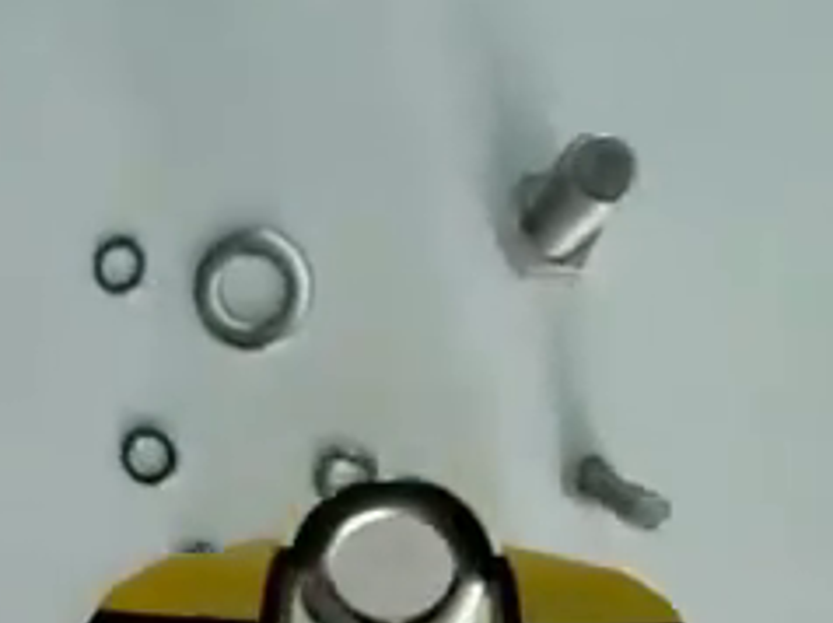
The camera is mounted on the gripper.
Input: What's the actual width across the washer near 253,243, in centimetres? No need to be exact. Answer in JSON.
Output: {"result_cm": 3}
